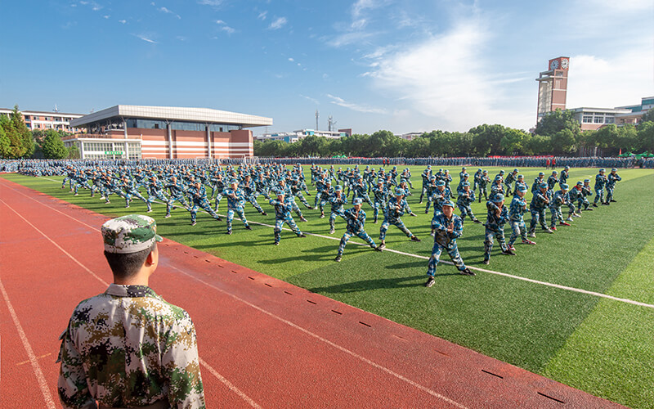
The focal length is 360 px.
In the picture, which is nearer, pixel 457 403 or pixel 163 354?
pixel 163 354

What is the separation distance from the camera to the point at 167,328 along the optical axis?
2051mm

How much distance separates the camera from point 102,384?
6.77 ft

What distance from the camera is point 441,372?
16.3 ft

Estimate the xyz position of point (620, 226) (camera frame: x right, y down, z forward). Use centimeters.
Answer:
(1106, 85, 1356)

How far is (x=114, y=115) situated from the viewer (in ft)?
232

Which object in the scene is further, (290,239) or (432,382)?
(290,239)

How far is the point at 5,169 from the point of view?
55.5 m

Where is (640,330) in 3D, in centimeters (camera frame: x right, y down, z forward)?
(526, 211, 603)

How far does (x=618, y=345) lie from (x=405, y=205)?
34.4 ft

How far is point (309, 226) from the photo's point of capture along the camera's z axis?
14.8 m

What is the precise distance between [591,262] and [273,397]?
9.20 m

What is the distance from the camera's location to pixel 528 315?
6.57 meters

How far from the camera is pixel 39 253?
36.4 ft

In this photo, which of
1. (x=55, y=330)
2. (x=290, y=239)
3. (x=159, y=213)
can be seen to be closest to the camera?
(x=55, y=330)

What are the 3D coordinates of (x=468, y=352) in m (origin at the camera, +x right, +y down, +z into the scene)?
(2.13, 2.23, 5.44)

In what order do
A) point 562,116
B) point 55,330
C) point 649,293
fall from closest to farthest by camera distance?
point 55,330, point 649,293, point 562,116

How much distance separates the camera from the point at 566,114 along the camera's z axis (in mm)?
75438

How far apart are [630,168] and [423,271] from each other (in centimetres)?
5115

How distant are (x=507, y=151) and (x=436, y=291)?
72.9m

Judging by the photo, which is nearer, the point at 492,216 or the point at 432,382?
the point at 432,382

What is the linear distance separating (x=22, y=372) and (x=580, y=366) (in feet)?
25.7

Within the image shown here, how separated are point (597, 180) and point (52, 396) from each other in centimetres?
2259
